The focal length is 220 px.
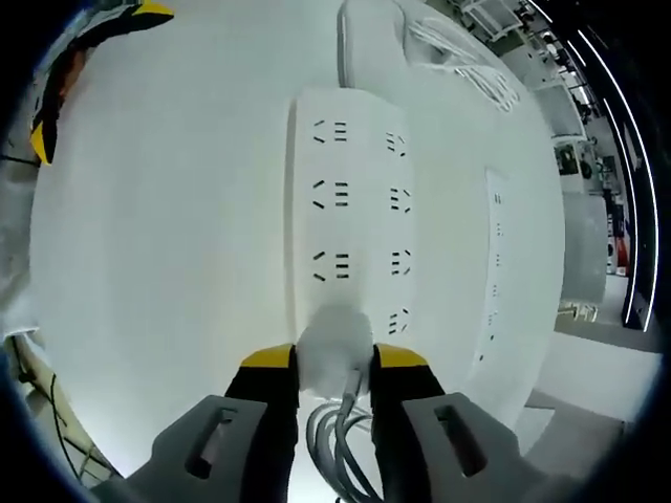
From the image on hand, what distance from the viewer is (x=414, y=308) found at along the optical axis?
197 millimetres

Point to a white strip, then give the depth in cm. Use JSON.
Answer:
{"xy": [350, 214], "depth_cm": 14.2}

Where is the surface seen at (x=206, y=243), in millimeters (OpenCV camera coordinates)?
(-90, -5, 138)

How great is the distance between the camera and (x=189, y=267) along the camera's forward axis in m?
0.134

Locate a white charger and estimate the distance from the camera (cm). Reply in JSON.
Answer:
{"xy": [336, 341], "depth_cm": 9.9}

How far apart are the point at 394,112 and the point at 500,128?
27.7cm

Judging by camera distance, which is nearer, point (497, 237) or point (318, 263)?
point (318, 263)

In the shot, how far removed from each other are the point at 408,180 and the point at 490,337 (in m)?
0.280

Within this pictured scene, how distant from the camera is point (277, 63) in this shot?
0.474 ft

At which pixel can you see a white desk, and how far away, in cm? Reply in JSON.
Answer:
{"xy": [156, 262], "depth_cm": 12.4}

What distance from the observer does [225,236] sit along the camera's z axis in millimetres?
143

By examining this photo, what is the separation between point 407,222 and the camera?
0.159 metres

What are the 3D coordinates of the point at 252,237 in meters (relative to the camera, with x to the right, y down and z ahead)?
(-0.058, -0.009, 0.149)

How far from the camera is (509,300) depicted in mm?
274

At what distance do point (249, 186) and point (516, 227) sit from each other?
380mm

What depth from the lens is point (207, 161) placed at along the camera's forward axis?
0.134 meters

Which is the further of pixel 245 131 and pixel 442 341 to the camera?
pixel 442 341

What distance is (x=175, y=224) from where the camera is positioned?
12.9 centimetres

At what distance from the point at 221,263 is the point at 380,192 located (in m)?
0.121

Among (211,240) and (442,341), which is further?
(442,341)
